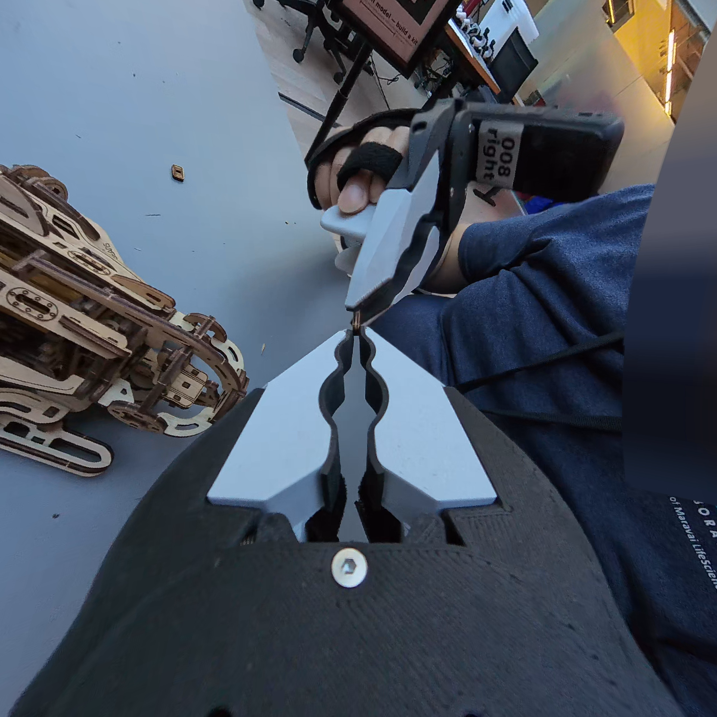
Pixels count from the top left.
- Where along the depth axis is the surface at (105, 494), counting from the camera? No need to be exact.
- 15 centimetres.
- Give me the direct distance from the partly built wooden model at (97, 329) to the surface at (681, 619). No need to be exact.
- 36 centimetres.
- How much distance separates the camera from the partly built wooden model at (97, 329)? No need to be exact.
- 11 centimetres.
- Compare the depth of the grey table at (155, 97) and the surface at (586, 9). Which is farther?
- The surface at (586, 9).
- Q: distance between the surface at (43, 201) and the grey table at (155, 97)? No need to be exact.
- 20 centimetres.
- Distance between the surface at (18, 295) and the surface at (105, 494) please
No need to be exact.
- 10 centimetres.
